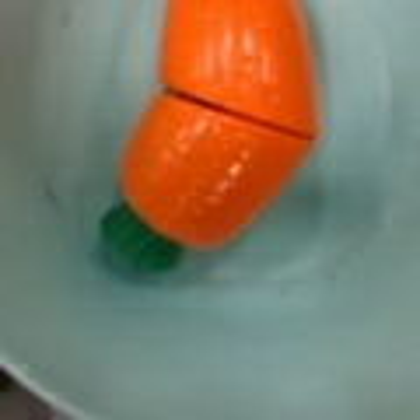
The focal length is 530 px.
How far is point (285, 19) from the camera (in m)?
0.104
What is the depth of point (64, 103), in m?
0.128
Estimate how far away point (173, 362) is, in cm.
12.2
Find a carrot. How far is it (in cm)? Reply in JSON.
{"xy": [236, 117], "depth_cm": 10.2}
